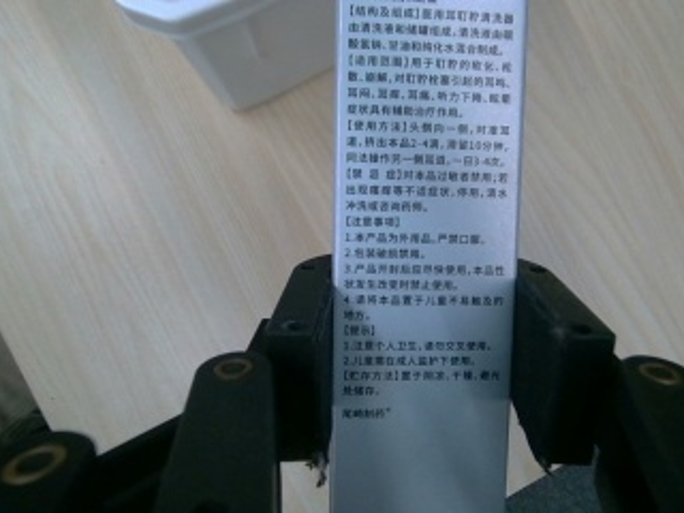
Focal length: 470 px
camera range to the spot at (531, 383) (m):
0.081
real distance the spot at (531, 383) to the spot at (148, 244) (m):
0.255
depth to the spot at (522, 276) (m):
0.090
